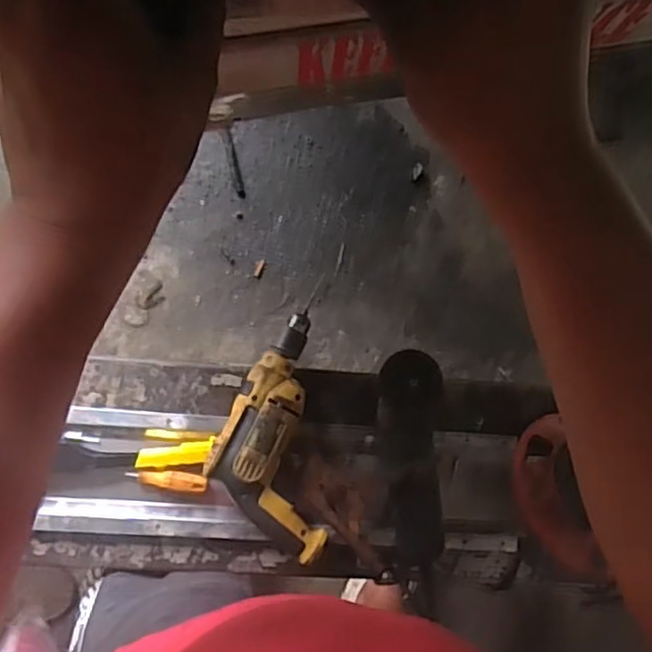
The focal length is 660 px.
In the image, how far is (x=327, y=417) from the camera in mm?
876

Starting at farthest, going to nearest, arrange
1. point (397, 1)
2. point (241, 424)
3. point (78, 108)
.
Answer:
point (241, 424) > point (397, 1) > point (78, 108)

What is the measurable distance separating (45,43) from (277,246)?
113.1 centimetres

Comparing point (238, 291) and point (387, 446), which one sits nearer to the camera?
point (387, 446)

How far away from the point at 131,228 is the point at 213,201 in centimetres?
111.0

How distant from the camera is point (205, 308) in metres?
1.350

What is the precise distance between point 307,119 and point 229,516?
33.88 inches

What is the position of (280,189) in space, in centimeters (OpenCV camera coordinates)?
(-9.4, -28.4, 137.7)

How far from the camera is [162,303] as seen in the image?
1.349 metres

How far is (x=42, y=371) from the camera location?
0.280 m

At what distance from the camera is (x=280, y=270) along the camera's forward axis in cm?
137.3

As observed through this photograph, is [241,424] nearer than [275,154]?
Yes

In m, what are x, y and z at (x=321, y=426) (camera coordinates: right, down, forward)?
(-0.005, 0.132, 0.869)

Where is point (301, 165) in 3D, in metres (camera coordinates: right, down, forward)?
(-0.051, -0.336, 1.384)

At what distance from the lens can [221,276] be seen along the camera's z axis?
4.444 feet

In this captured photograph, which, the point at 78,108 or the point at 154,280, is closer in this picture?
the point at 78,108

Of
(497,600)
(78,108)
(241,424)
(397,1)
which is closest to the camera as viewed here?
(78,108)

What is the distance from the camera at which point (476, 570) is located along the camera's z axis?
2.875 ft

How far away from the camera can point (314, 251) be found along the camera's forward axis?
1.384m

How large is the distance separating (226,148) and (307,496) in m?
0.808

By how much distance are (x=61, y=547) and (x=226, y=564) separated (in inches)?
8.25

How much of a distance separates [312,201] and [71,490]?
77.8cm

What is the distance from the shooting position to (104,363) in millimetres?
861
